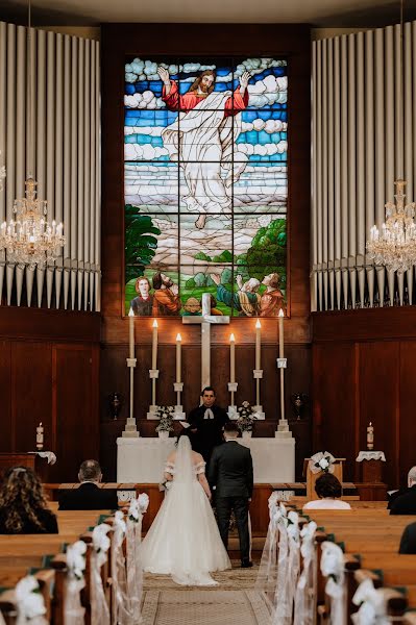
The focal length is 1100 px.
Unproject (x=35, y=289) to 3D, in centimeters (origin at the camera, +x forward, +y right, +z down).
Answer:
(1445, -227, -31)

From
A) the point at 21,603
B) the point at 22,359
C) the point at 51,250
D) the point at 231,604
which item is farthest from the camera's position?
the point at 22,359

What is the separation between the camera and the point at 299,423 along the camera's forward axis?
49.9 ft

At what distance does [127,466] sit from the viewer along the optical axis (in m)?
14.2

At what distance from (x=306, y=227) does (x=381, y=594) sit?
11.7 metres

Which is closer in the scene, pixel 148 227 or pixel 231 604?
pixel 231 604

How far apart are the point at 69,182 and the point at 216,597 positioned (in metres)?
7.24

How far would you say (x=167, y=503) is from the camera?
10.9m

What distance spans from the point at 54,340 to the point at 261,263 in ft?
10.5

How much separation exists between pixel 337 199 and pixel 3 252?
4.61 m

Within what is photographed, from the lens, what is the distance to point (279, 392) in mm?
15266

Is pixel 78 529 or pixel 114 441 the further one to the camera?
pixel 114 441

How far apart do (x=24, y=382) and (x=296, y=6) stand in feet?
20.8

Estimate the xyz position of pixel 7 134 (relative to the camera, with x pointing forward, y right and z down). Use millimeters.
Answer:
(14523, -2650, -2353)

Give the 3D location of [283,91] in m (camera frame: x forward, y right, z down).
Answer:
(15.87, 1.09, -3.20)

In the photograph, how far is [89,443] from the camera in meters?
14.8

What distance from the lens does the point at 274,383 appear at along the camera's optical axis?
15.3 metres

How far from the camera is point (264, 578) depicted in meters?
9.78

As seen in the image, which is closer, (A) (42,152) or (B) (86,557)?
(B) (86,557)

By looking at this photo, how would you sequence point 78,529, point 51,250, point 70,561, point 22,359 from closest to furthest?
1. point 70,561
2. point 78,529
3. point 51,250
4. point 22,359

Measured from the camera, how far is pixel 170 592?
9672 millimetres

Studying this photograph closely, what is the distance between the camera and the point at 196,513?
426 inches

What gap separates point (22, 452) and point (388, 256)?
17.3 feet
